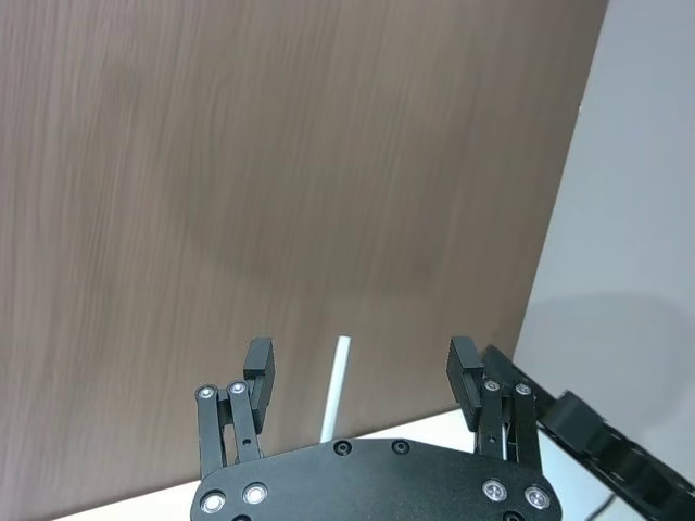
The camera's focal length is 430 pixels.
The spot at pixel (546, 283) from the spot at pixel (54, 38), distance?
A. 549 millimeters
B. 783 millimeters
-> B. 783 millimeters
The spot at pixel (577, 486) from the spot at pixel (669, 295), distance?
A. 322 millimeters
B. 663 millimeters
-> A. 322 millimeters
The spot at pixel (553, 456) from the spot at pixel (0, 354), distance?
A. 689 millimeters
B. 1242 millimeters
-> A. 689 millimeters
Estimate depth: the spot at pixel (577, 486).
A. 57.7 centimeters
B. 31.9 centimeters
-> A. 57.7 centimeters
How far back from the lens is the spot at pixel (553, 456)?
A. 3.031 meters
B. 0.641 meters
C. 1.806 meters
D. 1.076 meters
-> B. 0.641 meters
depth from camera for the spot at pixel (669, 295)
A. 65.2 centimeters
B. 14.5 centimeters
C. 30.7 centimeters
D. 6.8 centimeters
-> A. 65.2 centimeters
